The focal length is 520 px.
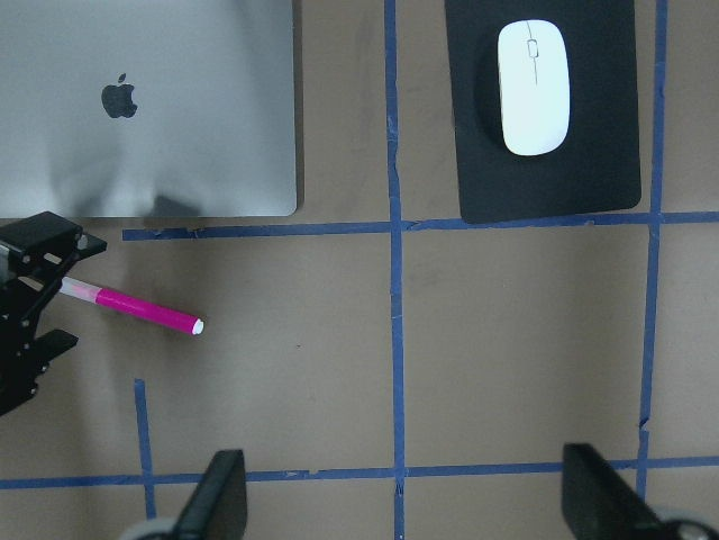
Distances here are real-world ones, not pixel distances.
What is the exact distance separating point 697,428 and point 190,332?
494 mm

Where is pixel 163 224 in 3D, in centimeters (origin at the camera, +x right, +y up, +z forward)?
(-18.5, 3.8, 47.3)

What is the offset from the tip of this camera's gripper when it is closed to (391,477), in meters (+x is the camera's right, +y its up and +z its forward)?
(0.014, -0.146, 0.349)

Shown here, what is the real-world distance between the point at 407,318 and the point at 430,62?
231mm

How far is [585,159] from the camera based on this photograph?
469 mm

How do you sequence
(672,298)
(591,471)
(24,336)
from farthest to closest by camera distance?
(672,298)
(24,336)
(591,471)

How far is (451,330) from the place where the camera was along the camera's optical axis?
0.489 m

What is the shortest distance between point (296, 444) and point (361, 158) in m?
0.280

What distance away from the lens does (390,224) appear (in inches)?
18.71

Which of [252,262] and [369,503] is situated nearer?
[252,262]

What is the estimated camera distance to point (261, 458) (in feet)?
1.654

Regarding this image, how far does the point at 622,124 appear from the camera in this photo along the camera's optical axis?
0.466 meters

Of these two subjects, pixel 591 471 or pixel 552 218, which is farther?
pixel 552 218

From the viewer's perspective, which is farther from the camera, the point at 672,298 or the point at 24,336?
the point at 672,298

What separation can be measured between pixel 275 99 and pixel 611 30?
30.1 centimetres

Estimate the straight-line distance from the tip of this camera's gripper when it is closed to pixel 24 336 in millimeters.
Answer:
298

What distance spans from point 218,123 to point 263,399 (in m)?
0.258

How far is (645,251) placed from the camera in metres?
0.481

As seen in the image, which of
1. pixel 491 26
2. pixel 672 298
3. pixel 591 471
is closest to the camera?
pixel 591 471

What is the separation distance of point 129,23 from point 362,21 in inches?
7.88

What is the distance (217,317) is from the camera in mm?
485

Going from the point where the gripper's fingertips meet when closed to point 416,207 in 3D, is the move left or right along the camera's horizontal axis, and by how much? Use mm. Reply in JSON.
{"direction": "right", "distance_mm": 35}

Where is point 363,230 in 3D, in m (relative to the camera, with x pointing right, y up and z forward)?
(-0.003, 0.033, 0.476)

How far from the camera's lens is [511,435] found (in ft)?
1.653

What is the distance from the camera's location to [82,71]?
17.69 inches

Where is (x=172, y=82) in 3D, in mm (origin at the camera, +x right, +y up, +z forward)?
(-169, 160, 452)

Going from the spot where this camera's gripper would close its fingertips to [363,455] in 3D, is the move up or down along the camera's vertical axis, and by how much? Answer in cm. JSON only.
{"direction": "down", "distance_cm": 12.3}
